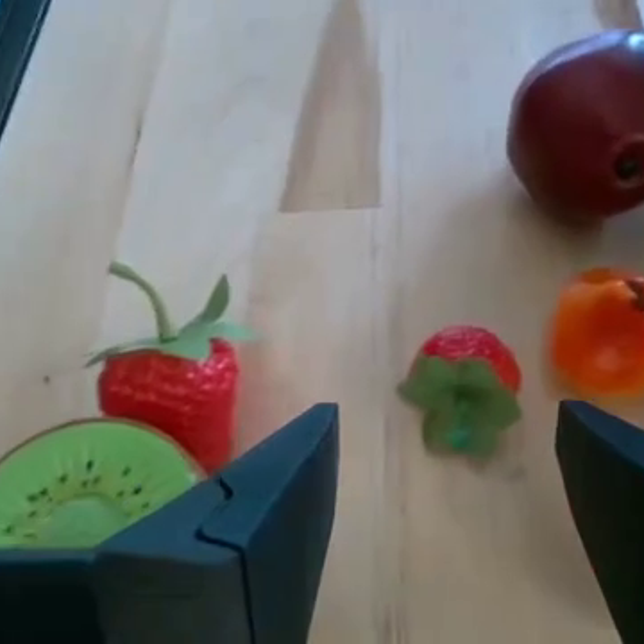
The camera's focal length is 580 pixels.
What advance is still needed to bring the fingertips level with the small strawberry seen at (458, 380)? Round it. Approximately 0.02 m
